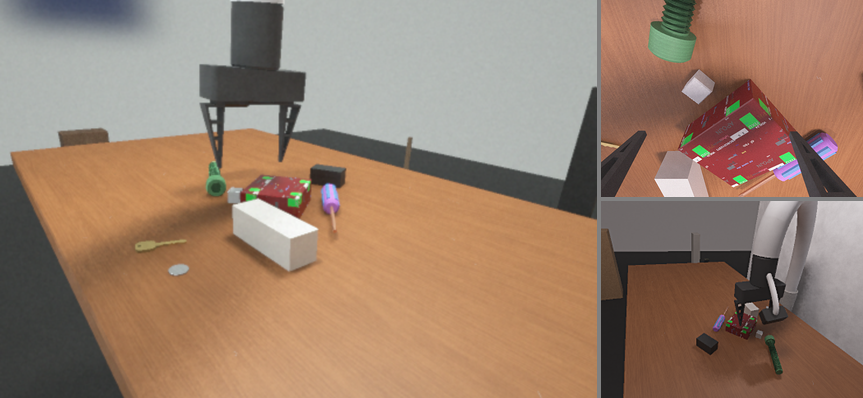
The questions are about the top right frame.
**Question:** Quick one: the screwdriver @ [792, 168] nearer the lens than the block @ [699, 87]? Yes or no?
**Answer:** No.

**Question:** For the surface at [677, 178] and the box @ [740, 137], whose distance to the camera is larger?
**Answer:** The surface at [677, 178].

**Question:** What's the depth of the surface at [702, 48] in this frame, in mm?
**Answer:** 134 mm.

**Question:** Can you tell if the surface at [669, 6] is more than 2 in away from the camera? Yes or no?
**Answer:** Yes.

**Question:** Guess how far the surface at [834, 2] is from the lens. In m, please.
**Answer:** 0.113 m.

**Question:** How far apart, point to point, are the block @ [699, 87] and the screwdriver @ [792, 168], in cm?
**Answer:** 13.8 cm.

